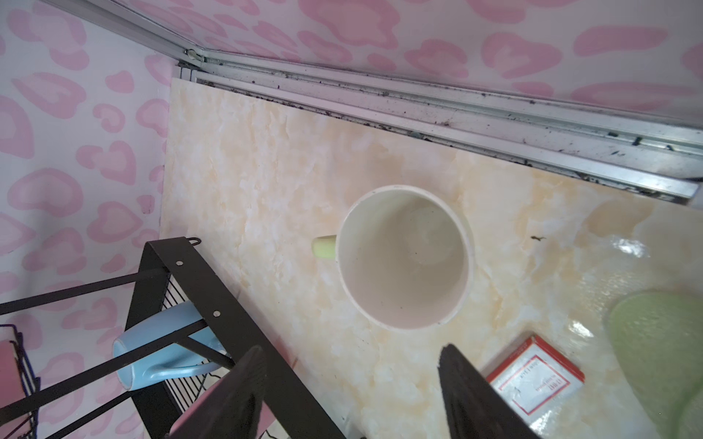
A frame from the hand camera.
Pixel (x=598, y=224) has a depth from the camera of 17.8 centimeters.
From the camera's viewpoint, the farther of pixel (x=496, y=408) and pixel (x=508, y=88) is pixel (x=508, y=88).
Given pixel (x=427, y=264) and pixel (x=96, y=309), the farther one from the lens is pixel (x=96, y=309).
